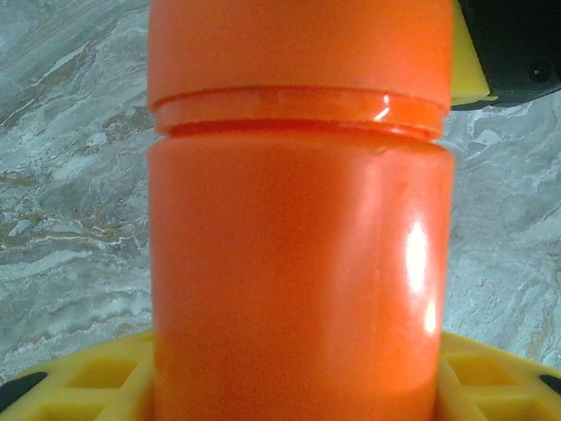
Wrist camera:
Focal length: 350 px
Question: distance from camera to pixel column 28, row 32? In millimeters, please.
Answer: roughly 329 millimeters

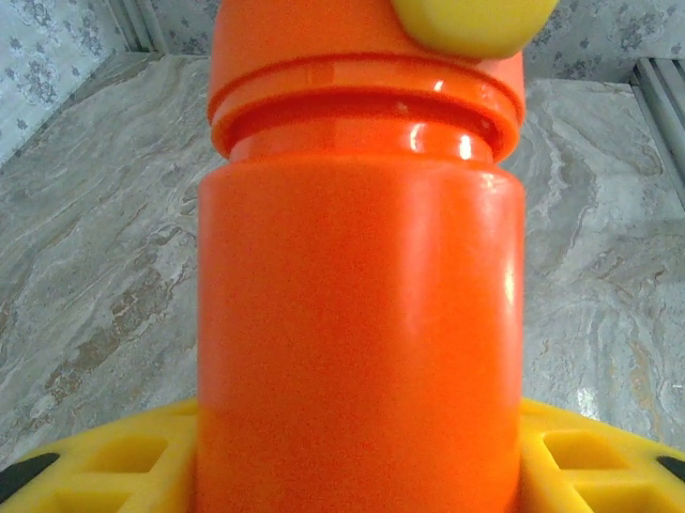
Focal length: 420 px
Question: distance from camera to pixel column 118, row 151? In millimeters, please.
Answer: roughly 472 millimeters

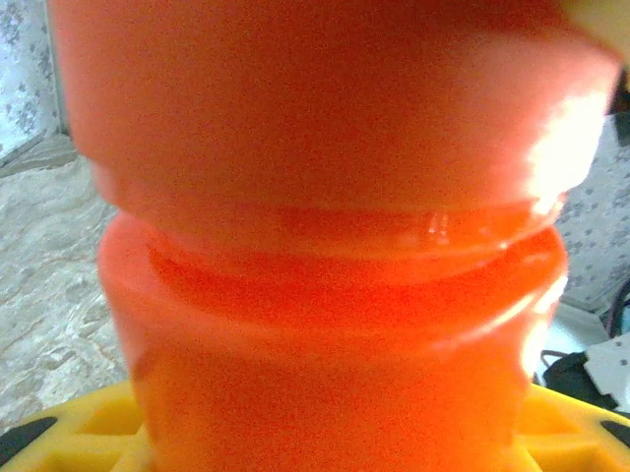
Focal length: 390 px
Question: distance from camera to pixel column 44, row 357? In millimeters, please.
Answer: roughly 370 millimeters

